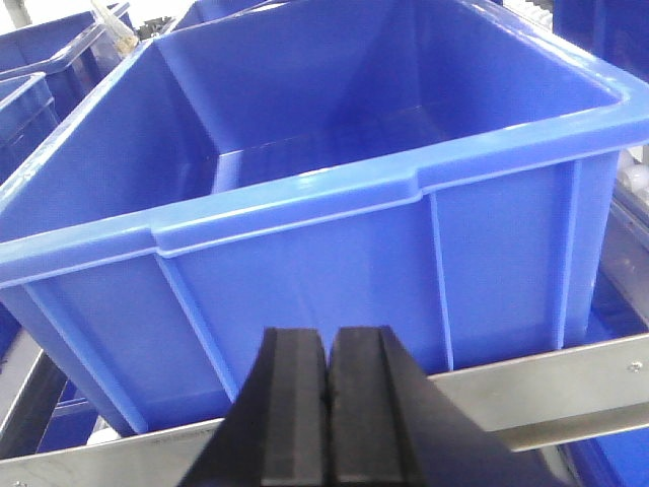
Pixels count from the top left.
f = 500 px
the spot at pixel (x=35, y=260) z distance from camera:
9in
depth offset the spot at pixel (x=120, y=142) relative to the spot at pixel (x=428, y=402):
15in
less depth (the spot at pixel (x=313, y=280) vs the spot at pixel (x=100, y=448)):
the spot at pixel (x=313, y=280)
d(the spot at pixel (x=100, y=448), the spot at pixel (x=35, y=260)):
6in
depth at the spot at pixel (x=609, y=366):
13in
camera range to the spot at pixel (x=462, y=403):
13in
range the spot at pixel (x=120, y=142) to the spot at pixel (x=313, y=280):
11in
